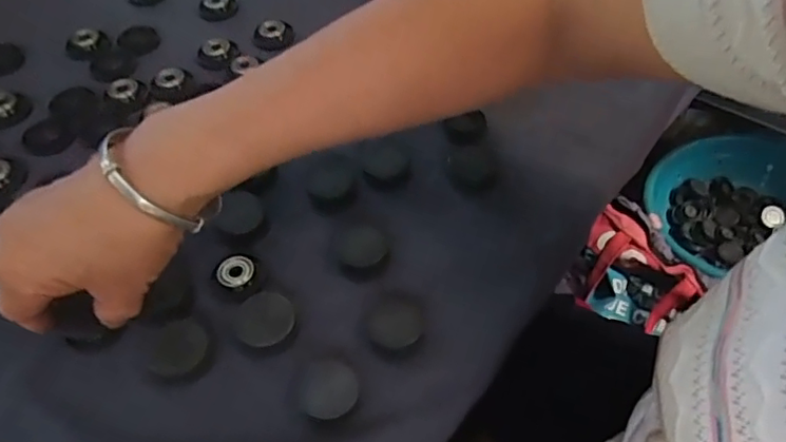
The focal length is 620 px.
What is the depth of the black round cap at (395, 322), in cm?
35.9
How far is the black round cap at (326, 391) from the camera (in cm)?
33.5
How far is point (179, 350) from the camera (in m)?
0.33
